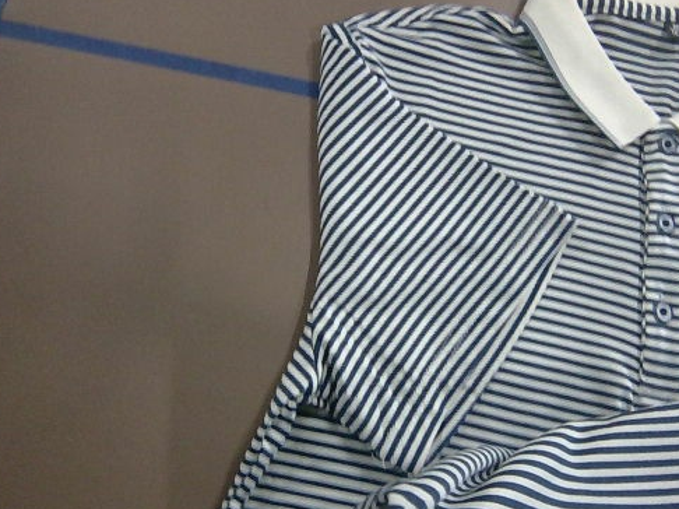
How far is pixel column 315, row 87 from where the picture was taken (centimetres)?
37.7 cm

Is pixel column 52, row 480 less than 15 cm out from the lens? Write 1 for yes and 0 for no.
0

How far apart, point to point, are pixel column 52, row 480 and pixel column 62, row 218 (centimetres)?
13.1 cm

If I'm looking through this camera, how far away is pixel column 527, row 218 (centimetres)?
36.8 cm

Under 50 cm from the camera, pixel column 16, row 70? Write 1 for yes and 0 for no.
1

